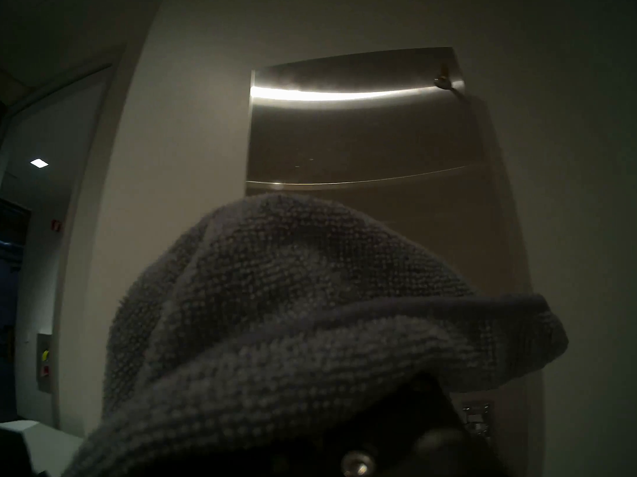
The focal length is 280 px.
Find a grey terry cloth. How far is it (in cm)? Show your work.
Pixel: (289, 311)
Opposite edges: (244, 199), (316, 432)
Size in the image = √((316 − 244)² + (432 − 199)²) = 244 px
Actual size ≈ 5.9 cm
Depth = focal length × actual size ÷ size in the image = 280 × 5.9 ÷ 244 = 6.8 cm
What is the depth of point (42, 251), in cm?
271.0
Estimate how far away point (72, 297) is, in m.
0.723
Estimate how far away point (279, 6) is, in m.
0.526
